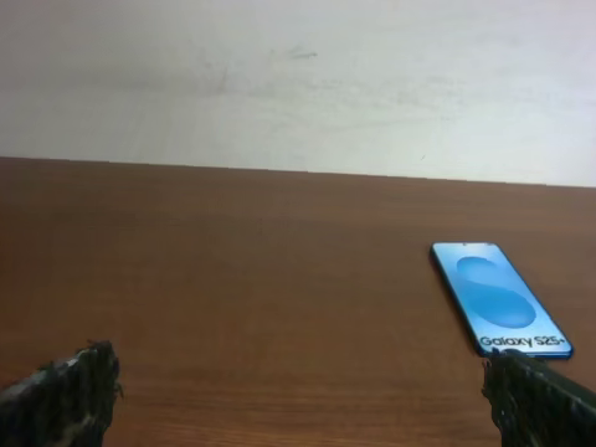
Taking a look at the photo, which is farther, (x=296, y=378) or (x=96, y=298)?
(x=96, y=298)

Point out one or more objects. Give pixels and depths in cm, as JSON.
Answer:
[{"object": "table", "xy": [222, 250], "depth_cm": 44.0}, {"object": "wall", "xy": [284, 75], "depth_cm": 56.2}, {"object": "phone", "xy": [501, 298], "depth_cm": 36.3}]

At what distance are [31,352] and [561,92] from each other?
67.1cm

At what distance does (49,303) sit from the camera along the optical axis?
0.365 m

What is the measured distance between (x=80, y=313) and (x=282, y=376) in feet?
0.624

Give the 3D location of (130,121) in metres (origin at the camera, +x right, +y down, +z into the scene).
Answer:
(-0.253, -0.156, 0.619)

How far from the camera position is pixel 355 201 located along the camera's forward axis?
545 mm

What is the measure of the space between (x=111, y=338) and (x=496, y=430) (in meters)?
0.294

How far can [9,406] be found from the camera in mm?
64

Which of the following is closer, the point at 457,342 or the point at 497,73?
the point at 457,342

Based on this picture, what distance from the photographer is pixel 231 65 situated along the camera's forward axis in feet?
1.845

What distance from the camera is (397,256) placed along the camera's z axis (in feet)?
1.424

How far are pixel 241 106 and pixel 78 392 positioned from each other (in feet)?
1.799

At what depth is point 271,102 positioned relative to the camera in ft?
1.911

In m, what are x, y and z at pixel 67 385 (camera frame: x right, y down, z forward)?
(-0.044, 0.031, 0.078)

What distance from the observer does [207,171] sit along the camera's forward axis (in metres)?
0.628

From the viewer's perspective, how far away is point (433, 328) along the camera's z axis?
34.1 centimetres

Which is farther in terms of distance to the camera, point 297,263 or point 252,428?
point 297,263
